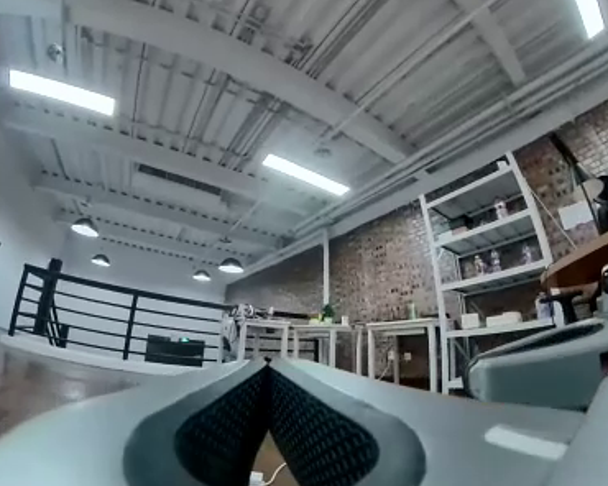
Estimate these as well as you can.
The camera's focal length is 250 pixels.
The depth at pixel 372,306 is 3.45 m.
In camera coordinates, pixel 124,214 has a depth of 4.60 m.
Pixel 138,293 lies at roughly 2.57 m from the camera.
The Euclidean distance from pixel 138,59 to pixel 260,178 measures 2.36 m.
Measured from the camera, pixel 451,261 is 2.68 m away.
distance from pixel 124,214 to pixel 451,261 is roughly 6.02 m
